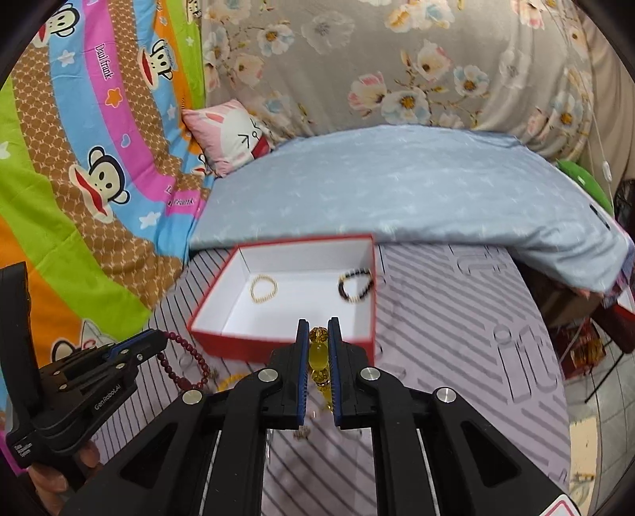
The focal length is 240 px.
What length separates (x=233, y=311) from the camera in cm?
37.5

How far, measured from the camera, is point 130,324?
1.220 ft

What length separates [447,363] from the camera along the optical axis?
24.1cm

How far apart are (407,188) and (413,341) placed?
0.380 meters

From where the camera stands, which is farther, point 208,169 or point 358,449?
point 208,169

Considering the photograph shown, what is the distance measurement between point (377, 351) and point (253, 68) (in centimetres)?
120.7

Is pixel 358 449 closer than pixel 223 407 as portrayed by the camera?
No

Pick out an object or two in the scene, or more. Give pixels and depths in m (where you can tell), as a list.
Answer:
- light blue quilt (397, 190): 0.525 m
- monkey-print blanket (79, 158)
- pink cartoon pillow (234, 134): 0.882 m

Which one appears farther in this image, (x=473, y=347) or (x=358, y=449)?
(x=473, y=347)

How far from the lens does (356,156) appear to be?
2.525 feet

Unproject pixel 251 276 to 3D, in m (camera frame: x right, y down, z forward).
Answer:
(-0.123, 0.018, 0.435)

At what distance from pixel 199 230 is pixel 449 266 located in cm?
55.4

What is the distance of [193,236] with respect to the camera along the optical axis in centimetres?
53.9

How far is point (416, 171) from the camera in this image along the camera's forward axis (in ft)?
1.969

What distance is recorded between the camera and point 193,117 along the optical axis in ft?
2.522

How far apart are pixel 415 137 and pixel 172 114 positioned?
0.955m

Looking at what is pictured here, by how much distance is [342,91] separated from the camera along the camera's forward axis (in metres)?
0.879

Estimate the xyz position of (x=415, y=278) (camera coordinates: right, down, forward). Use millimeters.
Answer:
(147, 17, 355)
